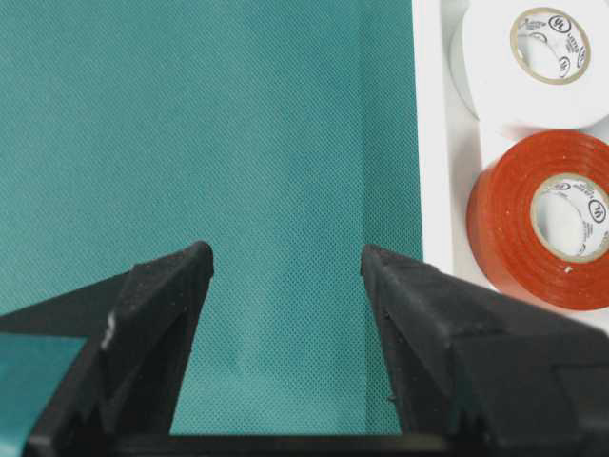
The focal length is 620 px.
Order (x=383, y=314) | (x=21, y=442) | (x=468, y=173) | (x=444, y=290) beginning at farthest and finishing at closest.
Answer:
(x=468, y=173)
(x=383, y=314)
(x=444, y=290)
(x=21, y=442)

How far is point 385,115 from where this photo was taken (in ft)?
0.870

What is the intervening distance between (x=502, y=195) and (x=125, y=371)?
188mm

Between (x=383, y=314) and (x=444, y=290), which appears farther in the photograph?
(x=383, y=314)

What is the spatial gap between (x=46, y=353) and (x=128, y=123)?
182 mm

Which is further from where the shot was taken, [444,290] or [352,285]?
[352,285]

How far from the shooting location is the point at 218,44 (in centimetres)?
26.2

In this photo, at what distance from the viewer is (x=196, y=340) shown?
23.5cm

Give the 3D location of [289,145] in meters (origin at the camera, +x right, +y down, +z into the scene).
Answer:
(-0.004, -0.038, 0.257)

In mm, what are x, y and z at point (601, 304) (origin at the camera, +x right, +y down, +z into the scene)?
(116, 26, 239)

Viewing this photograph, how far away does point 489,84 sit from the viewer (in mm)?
258

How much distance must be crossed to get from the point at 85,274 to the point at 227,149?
7.5 centimetres

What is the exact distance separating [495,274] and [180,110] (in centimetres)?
14.3

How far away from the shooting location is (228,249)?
0.801 feet

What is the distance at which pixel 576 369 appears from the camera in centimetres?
8.0

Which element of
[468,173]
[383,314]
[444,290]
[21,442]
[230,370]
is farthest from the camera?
[468,173]

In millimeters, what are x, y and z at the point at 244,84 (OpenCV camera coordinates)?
(-24, -64, 260)

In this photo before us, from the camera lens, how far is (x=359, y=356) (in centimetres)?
24.2

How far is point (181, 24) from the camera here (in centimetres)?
26.1

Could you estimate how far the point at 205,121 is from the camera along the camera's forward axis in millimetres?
254

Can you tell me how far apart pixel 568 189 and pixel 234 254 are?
0.141 m

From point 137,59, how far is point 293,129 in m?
0.070

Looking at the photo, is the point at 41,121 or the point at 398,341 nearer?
the point at 398,341
